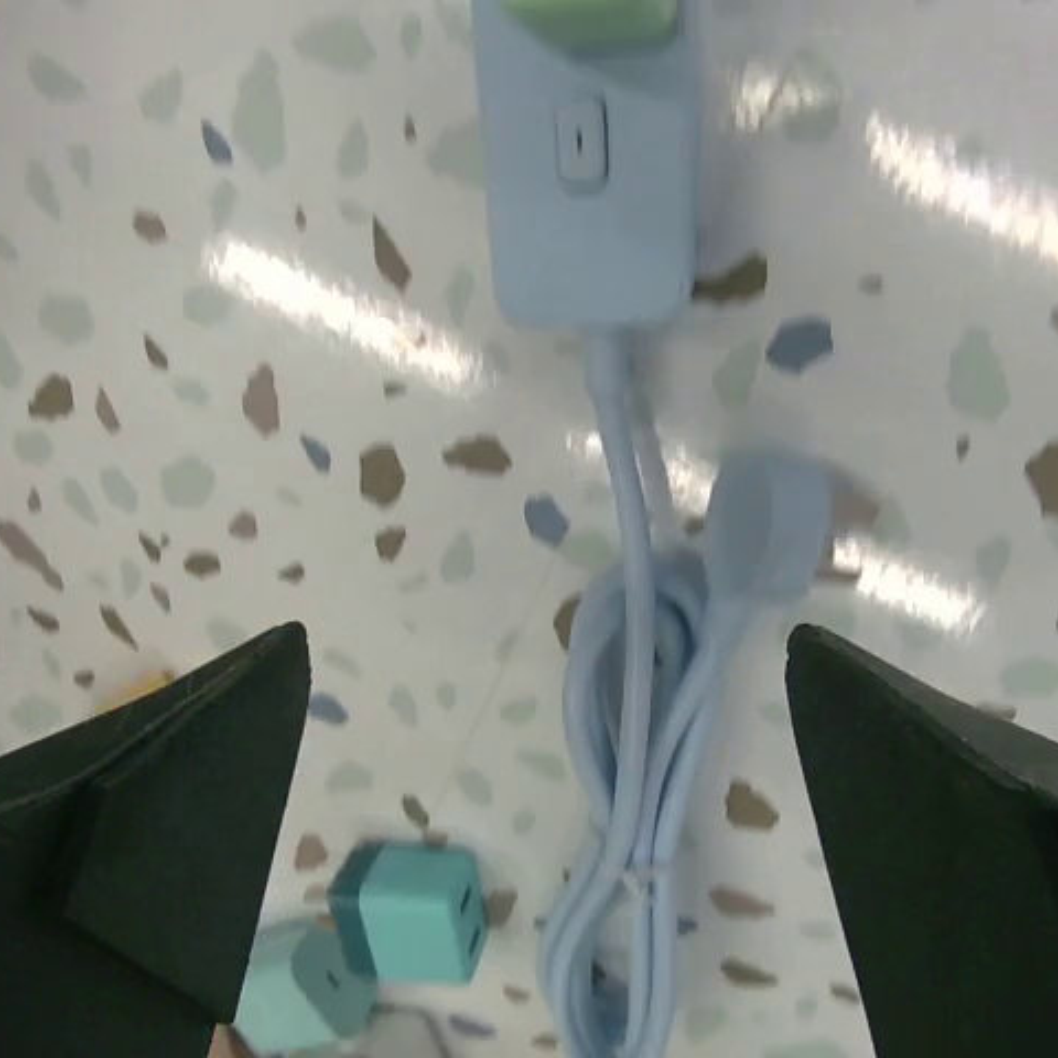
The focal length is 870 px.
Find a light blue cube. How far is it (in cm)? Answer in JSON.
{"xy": [406, 902], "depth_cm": 27.8}
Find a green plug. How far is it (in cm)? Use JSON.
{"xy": [591, 34], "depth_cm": 16.2}
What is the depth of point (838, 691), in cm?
12.2
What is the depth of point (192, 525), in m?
0.273
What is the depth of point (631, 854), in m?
0.253
